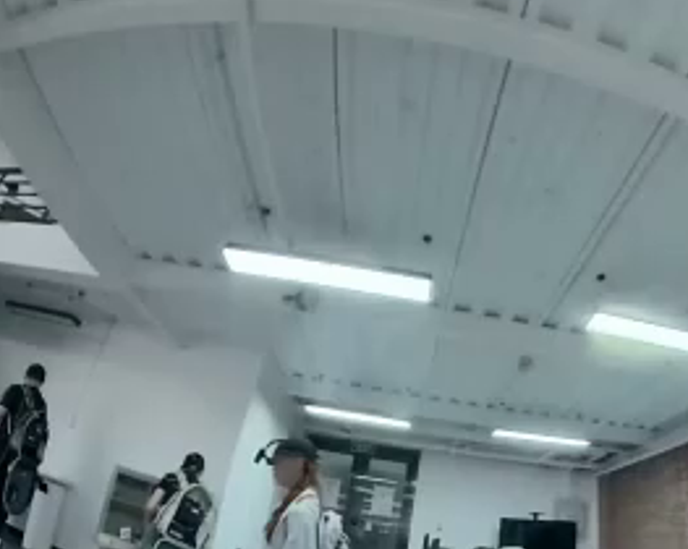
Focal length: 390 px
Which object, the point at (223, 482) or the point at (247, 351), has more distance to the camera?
point at (247, 351)
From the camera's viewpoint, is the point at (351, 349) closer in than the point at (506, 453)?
yes
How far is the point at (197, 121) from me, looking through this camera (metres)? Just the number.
2.38
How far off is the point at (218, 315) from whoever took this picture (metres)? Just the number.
4.19
